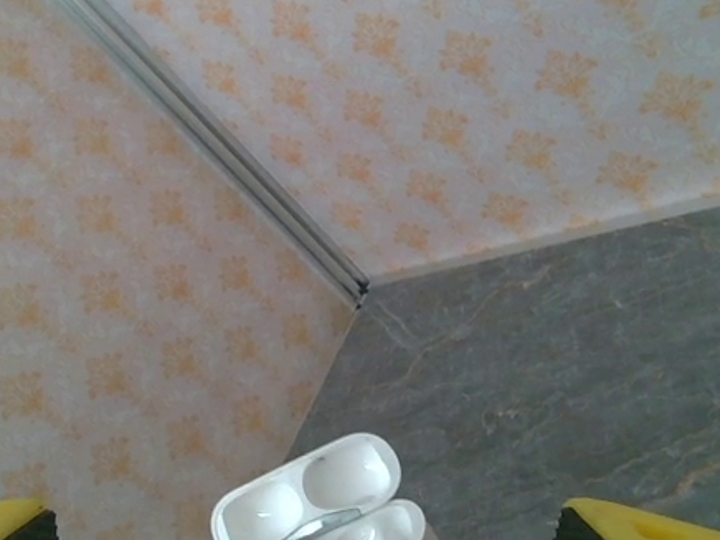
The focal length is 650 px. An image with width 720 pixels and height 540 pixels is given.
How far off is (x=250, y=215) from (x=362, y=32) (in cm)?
32.3

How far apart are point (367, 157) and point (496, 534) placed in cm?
45.7

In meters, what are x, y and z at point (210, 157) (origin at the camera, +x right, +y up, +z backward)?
(-0.202, 0.151, -0.859)

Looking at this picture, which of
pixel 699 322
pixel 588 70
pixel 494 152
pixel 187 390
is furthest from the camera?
pixel 187 390

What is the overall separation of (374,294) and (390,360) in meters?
0.154

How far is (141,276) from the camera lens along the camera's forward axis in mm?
763

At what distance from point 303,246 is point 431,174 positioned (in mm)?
246

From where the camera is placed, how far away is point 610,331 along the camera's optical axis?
0.588m

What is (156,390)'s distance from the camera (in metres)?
0.750

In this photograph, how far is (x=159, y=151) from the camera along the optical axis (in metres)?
0.812

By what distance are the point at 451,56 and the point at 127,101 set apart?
0.408 m

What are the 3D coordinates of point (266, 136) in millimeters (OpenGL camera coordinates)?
(-123, 174, -838)

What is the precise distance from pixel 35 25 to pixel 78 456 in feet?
1.636

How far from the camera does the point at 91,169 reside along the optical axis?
2.441 ft

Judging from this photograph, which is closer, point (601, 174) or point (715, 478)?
point (715, 478)

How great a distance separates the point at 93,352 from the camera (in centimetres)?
70.5

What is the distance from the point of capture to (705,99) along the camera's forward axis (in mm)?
584

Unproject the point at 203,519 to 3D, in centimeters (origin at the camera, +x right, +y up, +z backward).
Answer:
(-18.9, -30.2, -76.0)

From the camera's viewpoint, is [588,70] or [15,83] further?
[15,83]

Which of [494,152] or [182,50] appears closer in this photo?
[494,152]

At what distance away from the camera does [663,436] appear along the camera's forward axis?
485mm

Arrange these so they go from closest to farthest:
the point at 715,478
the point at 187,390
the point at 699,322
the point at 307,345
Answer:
the point at 715,478
the point at 699,322
the point at 187,390
the point at 307,345

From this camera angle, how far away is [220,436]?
797 millimetres
